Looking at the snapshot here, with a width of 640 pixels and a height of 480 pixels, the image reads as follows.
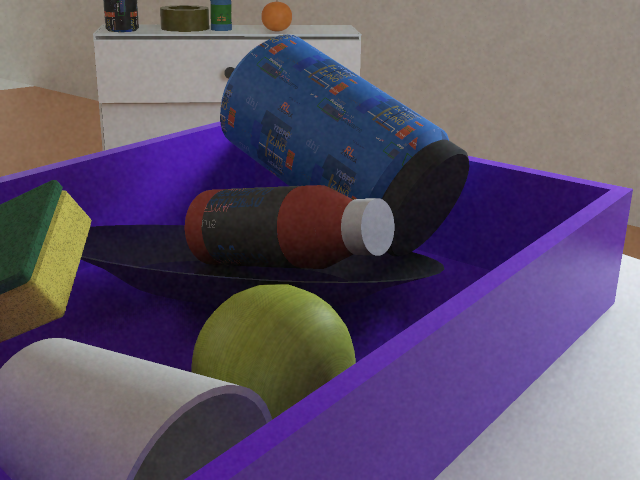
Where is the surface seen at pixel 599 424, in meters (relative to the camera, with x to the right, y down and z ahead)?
(0.133, 0.088, 0.397)

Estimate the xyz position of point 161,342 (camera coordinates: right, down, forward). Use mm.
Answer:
(-87, 56, 458)

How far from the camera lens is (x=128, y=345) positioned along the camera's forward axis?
0.454m

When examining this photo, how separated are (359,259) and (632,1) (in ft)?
8.357

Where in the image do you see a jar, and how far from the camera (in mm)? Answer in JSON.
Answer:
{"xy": [342, 136], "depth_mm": 482}

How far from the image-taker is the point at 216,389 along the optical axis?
274 mm

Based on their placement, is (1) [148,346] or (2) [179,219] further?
(2) [179,219]

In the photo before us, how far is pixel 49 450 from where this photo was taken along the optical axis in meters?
0.276

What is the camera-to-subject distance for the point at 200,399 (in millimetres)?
269

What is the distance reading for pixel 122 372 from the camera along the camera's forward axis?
289 millimetres

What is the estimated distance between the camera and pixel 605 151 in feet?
9.615

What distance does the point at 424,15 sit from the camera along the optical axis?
3.232m

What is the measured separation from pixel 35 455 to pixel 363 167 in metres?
0.254

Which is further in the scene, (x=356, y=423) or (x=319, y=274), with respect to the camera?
(x=319, y=274)

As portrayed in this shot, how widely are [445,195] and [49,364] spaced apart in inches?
10.88

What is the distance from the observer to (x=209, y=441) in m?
0.322

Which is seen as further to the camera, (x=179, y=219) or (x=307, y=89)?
(x=179, y=219)
